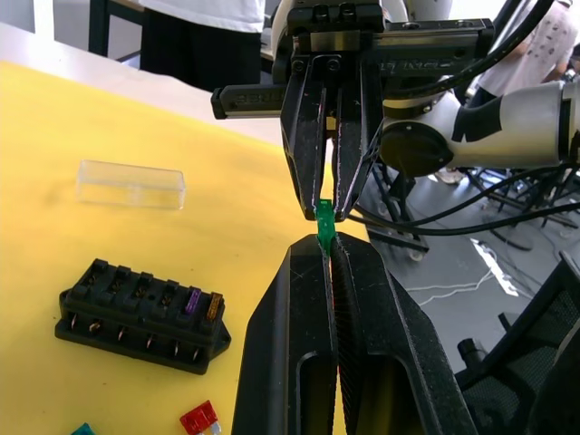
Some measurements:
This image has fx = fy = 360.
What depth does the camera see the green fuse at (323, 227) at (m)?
Maybe 0.096 m.
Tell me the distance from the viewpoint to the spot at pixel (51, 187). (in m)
0.308 m or so.
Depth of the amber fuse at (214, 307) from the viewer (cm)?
That's 22.0 cm.
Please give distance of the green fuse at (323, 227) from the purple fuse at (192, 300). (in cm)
That's roughly 14.7 cm.
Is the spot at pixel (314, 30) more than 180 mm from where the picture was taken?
No
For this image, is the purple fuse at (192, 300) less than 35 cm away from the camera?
Yes
